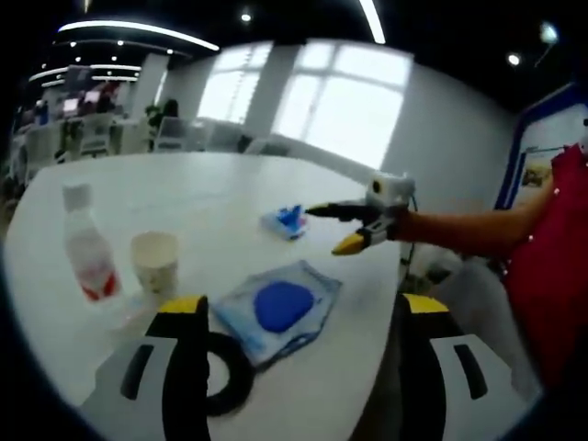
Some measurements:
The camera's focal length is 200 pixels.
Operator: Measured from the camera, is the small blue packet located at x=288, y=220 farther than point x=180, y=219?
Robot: Yes.
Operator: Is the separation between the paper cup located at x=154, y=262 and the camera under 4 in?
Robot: No.
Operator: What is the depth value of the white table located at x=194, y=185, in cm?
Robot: 58.0 cm.
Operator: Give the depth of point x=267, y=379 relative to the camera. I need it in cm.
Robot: 16.0 cm.
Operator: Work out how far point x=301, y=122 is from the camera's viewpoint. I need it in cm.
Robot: 264.9 cm.
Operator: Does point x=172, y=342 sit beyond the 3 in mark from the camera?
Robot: Yes.
